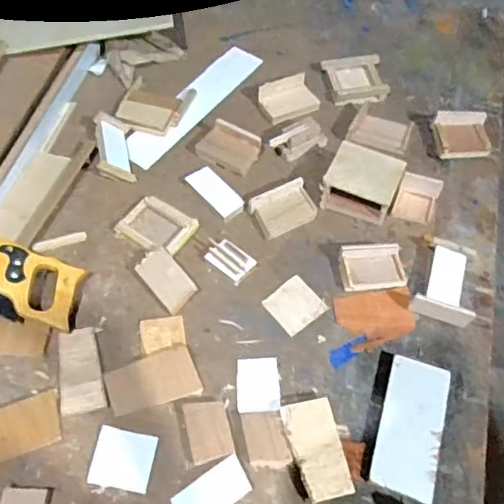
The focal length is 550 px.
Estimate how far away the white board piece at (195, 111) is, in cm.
97.3
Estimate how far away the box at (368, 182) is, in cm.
84.1
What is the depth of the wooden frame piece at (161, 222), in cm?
83.5
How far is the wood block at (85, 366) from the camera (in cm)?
72.2
